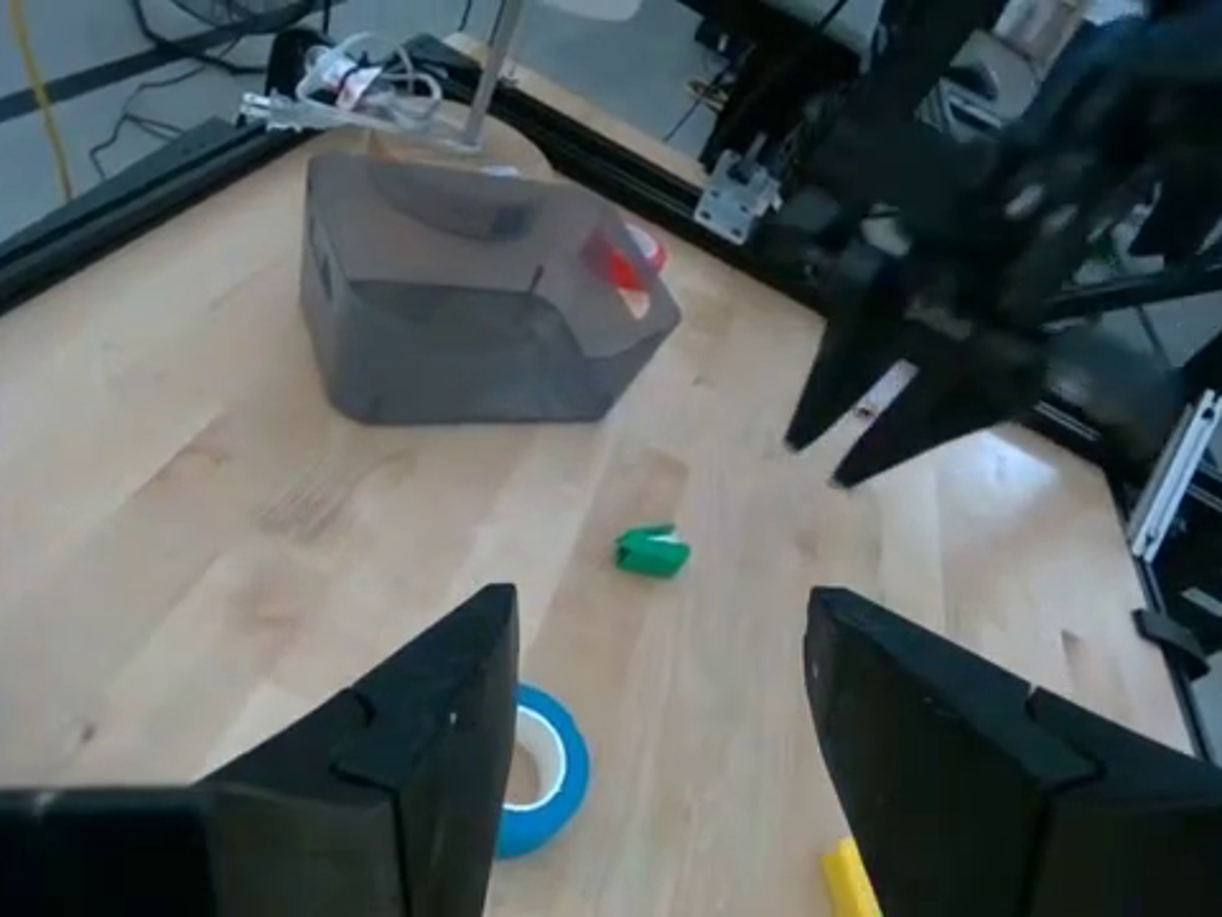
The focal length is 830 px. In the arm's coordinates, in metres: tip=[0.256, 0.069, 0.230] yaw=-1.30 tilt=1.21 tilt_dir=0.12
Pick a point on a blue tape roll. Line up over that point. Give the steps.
Blue tape roll: pixel (548, 729)
Where the gripper would land: below the image
Offset right in the image: about 0.057 m
Offset up in the image: about 0.108 m
Image right, in the arm's axes = (cos(yaw), sin(yaw)) = (cos(-1.30), sin(-1.30)) = (0.267, -0.964)
Image up, in the arm's axes = (-sin(yaw), cos(yaw)) = (0.964, 0.267)
Move = offset right * image right + offset up * image up = 0.057 * (0.267, -0.964) + 0.108 * (0.964, 0.267) = (0.119, -0.026) m
Target = tip + move = (0.256, 0.069) + (0.119, -0.026) = (0.375, 0.043) m
Distance to move = sqrt(0.119^2 + (-0.026)^2) = 0.122 m
Lined up before the move (within 0.02 m)? 0.122 >= 0.02, so no
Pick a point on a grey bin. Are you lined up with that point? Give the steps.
Grey bin: pixel (474, 322)
Where the gripper would land: below the image
Offset right in the image: about -0.009 m
Offset up in the image: about 0.291 m
Image right, in the arm's axes = (cos(yaw), sin(yaw)) = (cos(-1.30), sin(-1.30)) = (0.267, -0.964)
Image up, in the arm's axes = (-sin(yaw), cos(yaw)) = (0.964, 0.267)
Move = offset right * image right + offset up * image up = -0.009 * (0.267, -0.964) + 0.291 * (0.964, 0.267) = (0.278, 0.086) m
Target = tip + move = (0.256, 0.069) + (0.278, 0.086) = (0.534, 0.155) m
Distance to move = sqrt(0.278^2 + 0.086^2) = 0.291 m
Lined up (within 0.02 m)? 0.291 >= 0.02, so no
